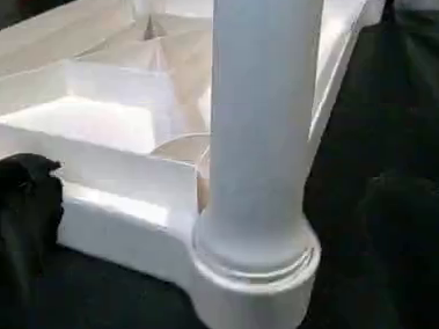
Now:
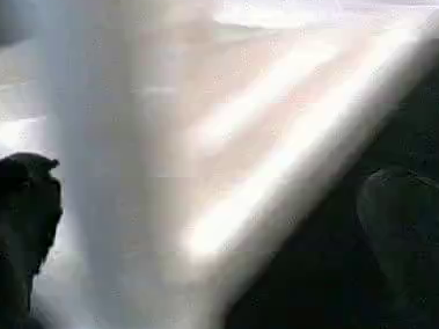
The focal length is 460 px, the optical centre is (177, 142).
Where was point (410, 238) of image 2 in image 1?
on the gripper
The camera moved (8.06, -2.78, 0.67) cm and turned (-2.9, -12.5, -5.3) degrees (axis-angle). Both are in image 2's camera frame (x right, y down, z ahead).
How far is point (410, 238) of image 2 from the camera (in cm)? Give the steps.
In image 1: it moves with the camera, so can't triangulate
Depth ~ 7.9 cm
